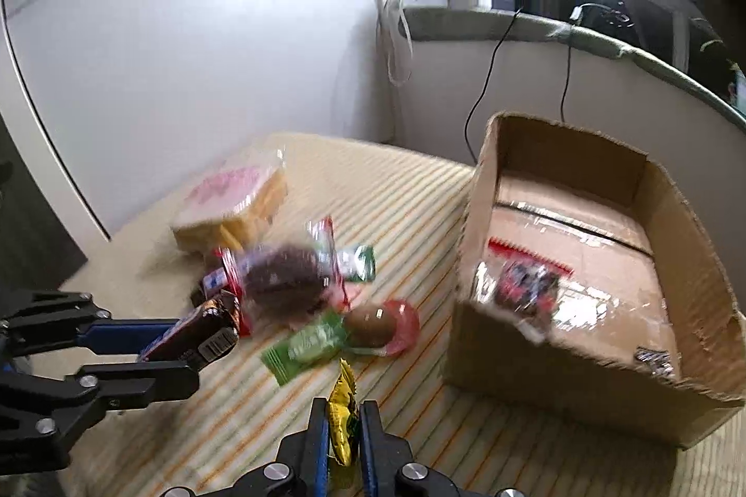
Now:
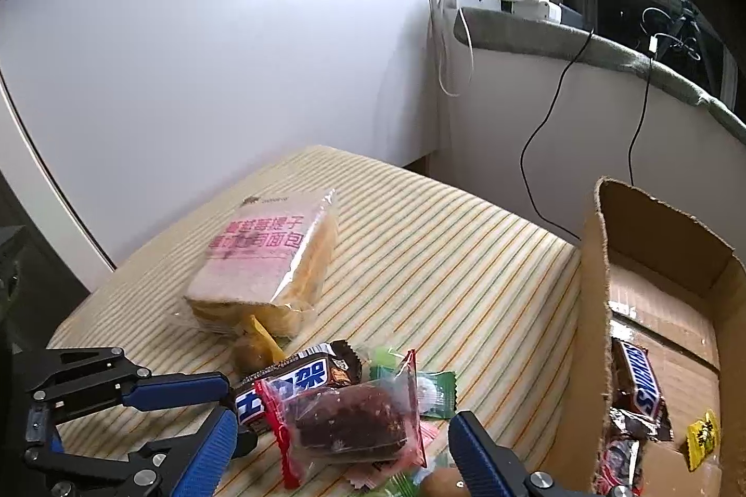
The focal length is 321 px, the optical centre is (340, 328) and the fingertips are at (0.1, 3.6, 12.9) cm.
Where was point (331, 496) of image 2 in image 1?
[275, 339]
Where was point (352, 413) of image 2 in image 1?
[283, 257]
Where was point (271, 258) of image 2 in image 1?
[235, 191]
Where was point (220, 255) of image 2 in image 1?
[198, 198]
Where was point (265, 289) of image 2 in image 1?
[230, 208]
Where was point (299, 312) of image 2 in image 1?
[258, 227]
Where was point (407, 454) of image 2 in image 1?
[335, 303]
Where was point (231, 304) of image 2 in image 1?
[205, 224]
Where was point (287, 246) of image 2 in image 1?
[248, 183]
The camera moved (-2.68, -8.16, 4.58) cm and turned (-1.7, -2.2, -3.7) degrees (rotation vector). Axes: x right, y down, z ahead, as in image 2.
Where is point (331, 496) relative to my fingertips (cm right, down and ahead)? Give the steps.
In image 1: (275, 339)
Lens distortion: too large to triangulate
Depth ≈ 14.0 cm
Right of the camera ≈ -0.4 cm
Down from the camera ≈ 8.1 cm
Offset = (right, down, depth) − fingertips = (-0.4, 8.1, 14.0) − (0.1, 3.6, 12.9) = (-0.5, 4.5, 1.1) cm
Between the fingers? no
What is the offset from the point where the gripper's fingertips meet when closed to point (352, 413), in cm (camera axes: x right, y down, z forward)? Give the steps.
In image 1: (283, 257)
Lens distortion: small
With the camera's turn undone = (283, 257) rotated by (1.7, 2.2, 3.7) degrees = (300, 244)
Parallax in y = 244 − 413 = -169 px
Pixels from centre = 244 − 328 = -84 px
Depth = (focal length × move down − pixels from centre × move ahead) / parallax = (321 × (-8.16) − (-84) × 4.58) / (-169) = (-2619.36 − (-384.72)) / (-169) = -2234.64 / (-169) = 13.2 cm
Right of the camera = (x − centre x) × depth / focal length = (352 − 340) × 13.2 / 321 = 0.5 cm
Down from the camera = (y − centre y) × depth / focal length = (413 − 328) × 13.2 / 321 = 3.5 cm
Offset = (right, down, depth) − fingertips = (0.5, 3.5, 13.2) − (0.1, 3.6, 12.9) = (0.4, -0.1, 0.3) cm
Between the fingers? yes
